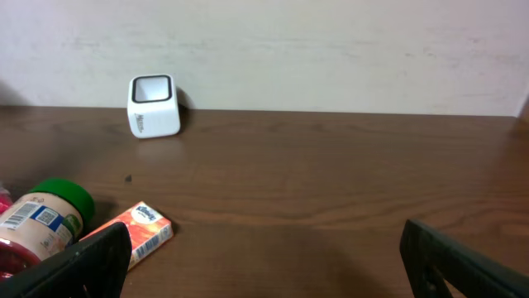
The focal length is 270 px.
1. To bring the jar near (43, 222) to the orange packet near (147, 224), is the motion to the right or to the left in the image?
right
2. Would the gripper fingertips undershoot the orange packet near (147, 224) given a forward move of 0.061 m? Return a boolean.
True
